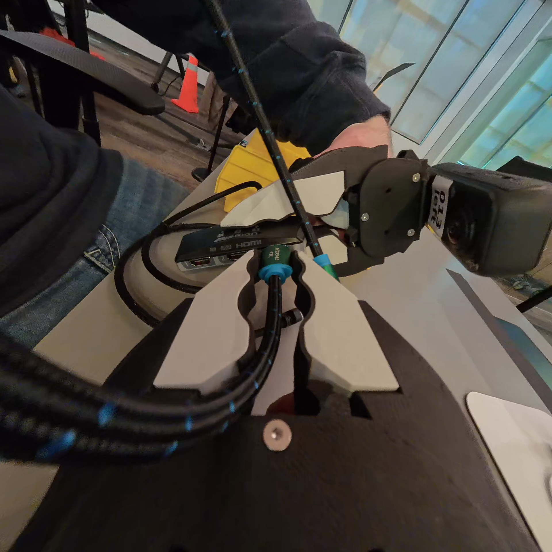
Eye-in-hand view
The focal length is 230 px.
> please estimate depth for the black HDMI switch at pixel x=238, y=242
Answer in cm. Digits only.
15.8
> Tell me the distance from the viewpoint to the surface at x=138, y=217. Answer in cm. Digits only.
30.0
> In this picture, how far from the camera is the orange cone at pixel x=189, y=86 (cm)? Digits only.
286.4
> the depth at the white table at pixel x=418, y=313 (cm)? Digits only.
37.0
